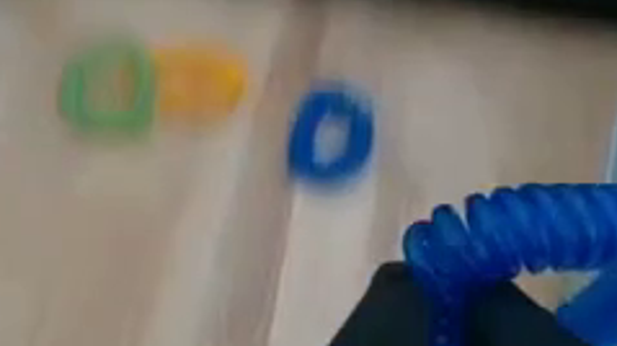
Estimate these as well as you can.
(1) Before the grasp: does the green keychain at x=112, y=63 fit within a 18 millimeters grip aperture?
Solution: no
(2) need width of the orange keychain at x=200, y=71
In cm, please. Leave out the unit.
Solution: 4.4
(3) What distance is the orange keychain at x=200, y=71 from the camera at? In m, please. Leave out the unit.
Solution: 0.420
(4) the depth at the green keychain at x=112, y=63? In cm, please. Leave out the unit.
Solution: 41.5
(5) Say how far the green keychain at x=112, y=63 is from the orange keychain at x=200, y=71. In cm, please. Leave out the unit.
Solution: 4.3
